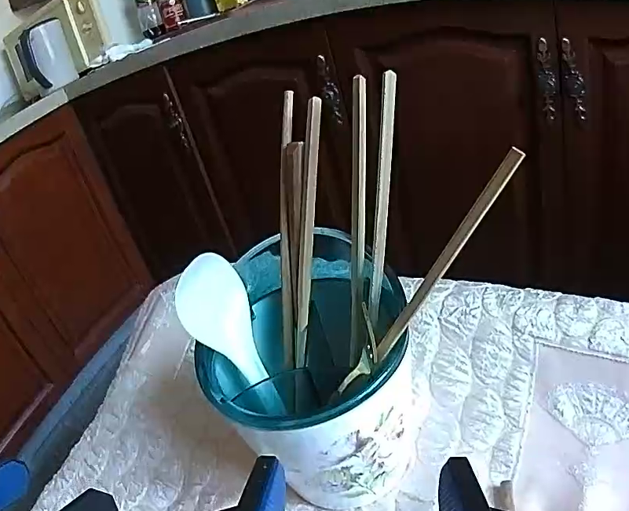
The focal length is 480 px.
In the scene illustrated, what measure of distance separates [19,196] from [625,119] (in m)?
1.315

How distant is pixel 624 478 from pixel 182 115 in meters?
1.079

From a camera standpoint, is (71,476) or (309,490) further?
(71,476)

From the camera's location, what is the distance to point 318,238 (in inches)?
11.43

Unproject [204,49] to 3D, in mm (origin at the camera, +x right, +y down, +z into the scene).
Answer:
(-233, -442, 941)

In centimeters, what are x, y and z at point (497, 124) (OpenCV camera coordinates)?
(31.1, -24.1, 78.9)

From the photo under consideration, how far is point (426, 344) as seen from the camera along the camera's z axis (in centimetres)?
34.1

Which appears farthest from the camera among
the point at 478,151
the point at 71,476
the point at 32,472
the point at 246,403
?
the point at 32,472

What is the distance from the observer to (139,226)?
136.0 centimetres

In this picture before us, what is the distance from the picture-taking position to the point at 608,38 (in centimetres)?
61.0

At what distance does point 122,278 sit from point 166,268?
0.467ft

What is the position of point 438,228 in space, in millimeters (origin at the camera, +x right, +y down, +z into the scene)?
(250, -60, 967)

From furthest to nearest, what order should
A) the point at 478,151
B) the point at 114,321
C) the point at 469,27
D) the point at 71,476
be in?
1. the point at 114,321
2. the point at 478,151
3. the point at 469,27
4. the point at 71,476

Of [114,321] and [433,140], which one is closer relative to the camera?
[433,140]

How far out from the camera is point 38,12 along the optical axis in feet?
3.985

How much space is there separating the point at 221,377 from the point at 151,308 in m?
0.258

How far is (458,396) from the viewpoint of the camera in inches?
12.49

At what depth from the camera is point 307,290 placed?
0.285m

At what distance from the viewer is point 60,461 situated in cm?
108.9

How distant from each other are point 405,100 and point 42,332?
104.7 centimetres

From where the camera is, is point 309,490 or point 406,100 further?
point 406,100

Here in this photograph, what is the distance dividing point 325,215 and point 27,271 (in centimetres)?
77.1

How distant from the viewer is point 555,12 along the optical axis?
0.629 m
